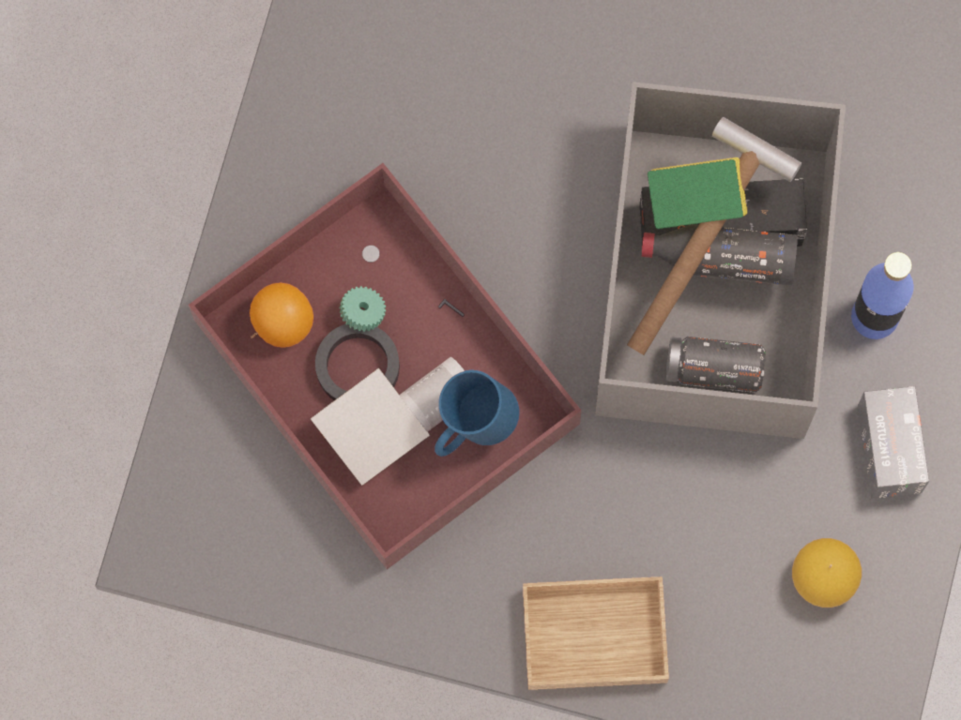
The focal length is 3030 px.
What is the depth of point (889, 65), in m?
3.874
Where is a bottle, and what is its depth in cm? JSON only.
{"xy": [883, 297], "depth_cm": 363.3}
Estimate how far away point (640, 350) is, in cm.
366.8
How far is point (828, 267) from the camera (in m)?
3.632
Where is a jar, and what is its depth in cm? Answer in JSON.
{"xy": [716, 364], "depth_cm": 371.5}
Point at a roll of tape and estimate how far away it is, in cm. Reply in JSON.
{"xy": [344, 336], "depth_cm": 376.6}
